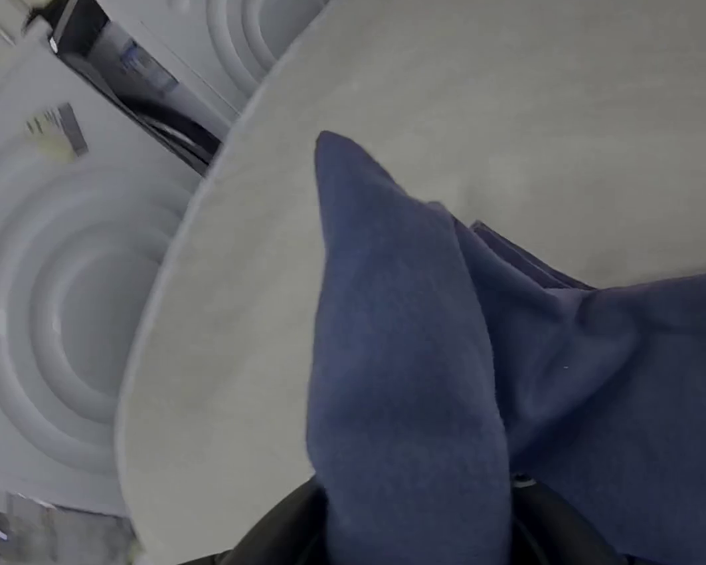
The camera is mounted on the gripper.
The estimated depth of pixel (655, 198) from the camera is fourteen centimetres.
The depth gap between pixel (528, 203) and the farther pixel (184, 353) is fourteen centimetres.
The camera's distance to pixel (106, 274) comes out to fifty-one centimetres.
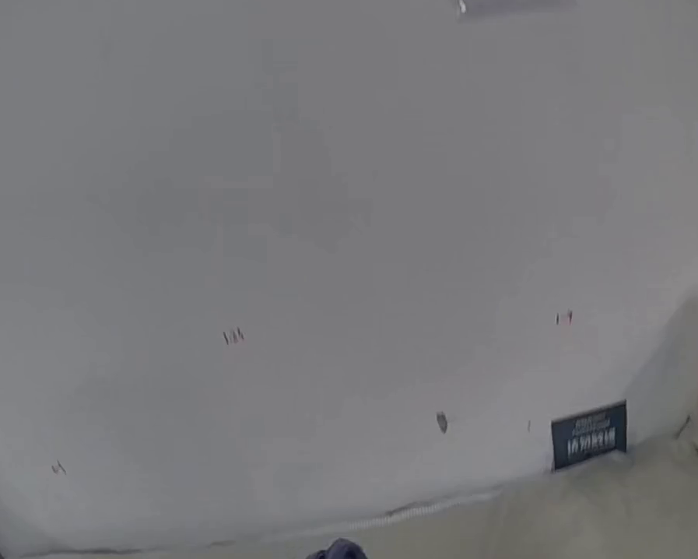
The estimated depth of pixel (546, 230) from the camera is seventy-eight centimetres.
The camera's distance to pixel (333, 57) comes out to seventy-three centimetres.
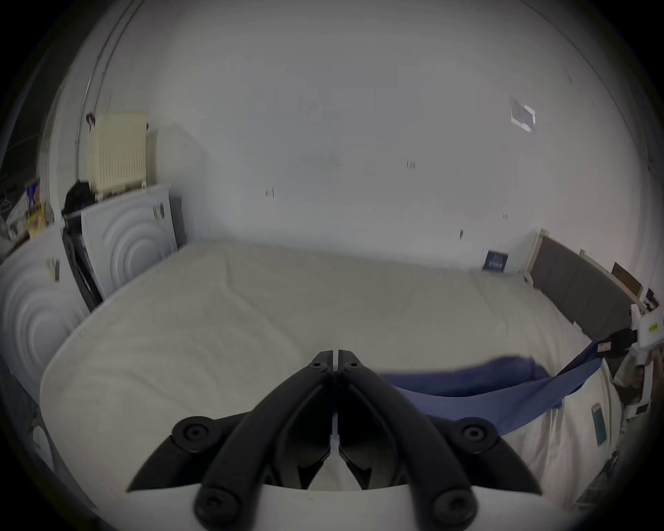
The estimated depth of pixel (472, 251) from the camera is ninety centimetres.
The camera's distance to pixel (280, 136) comes out to seventy-seven centimetres.
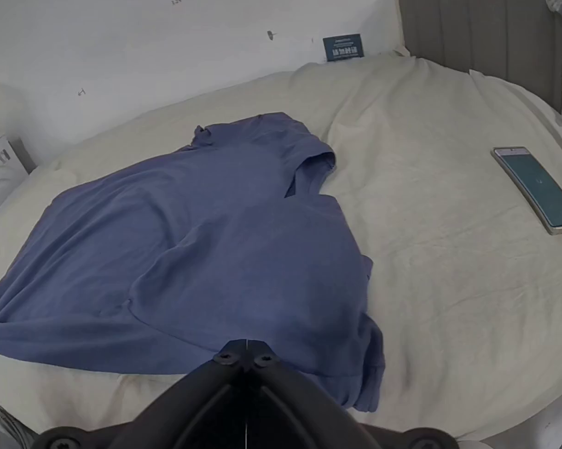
The estimated depth of pixel (248, 262) from the camera is twenty-four centimetres.
The camera's distance to pixel (159, 184) comes out to forty centimetres.
